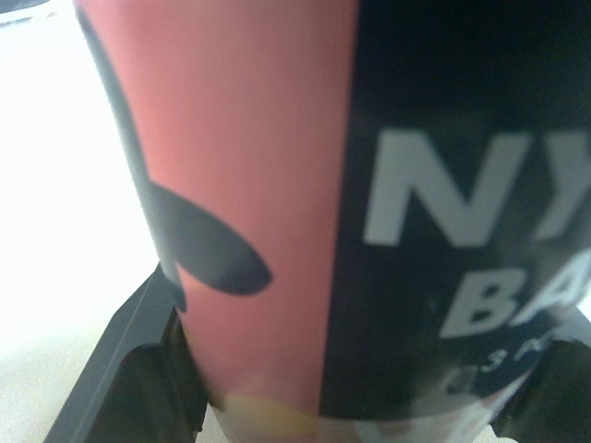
point 210,145 vs point 235,423 closest: point 210,145
point 241,160 distance from viewpoint: 4 cm
point 539,407 observed depth: 6 cm
point 186,316 observed depth: 6 cm
point 574,127 camera distance: 4 cm
point 209,187 observed depth: 4 cm
true distance point 235,423 to point 539,407: 5 cm
